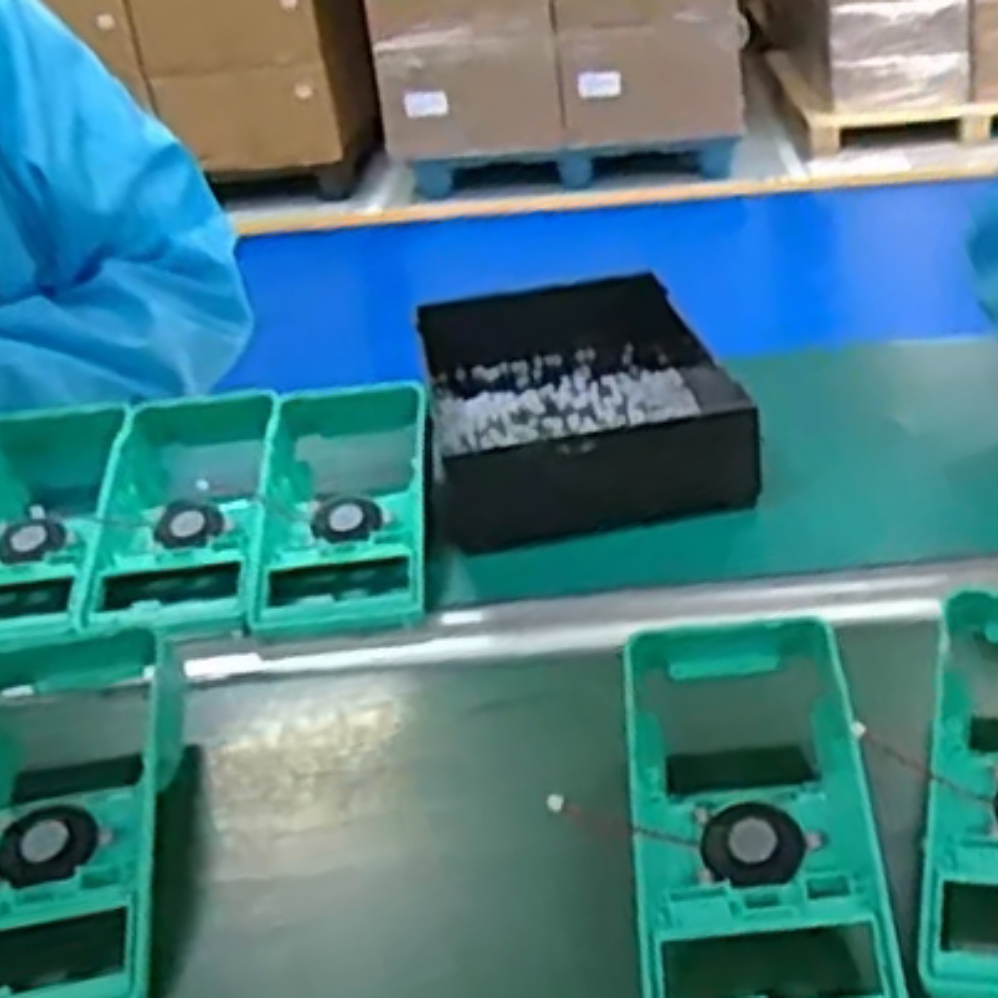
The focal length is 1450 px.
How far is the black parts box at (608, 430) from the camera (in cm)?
82.4
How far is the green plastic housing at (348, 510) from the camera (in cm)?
72.6
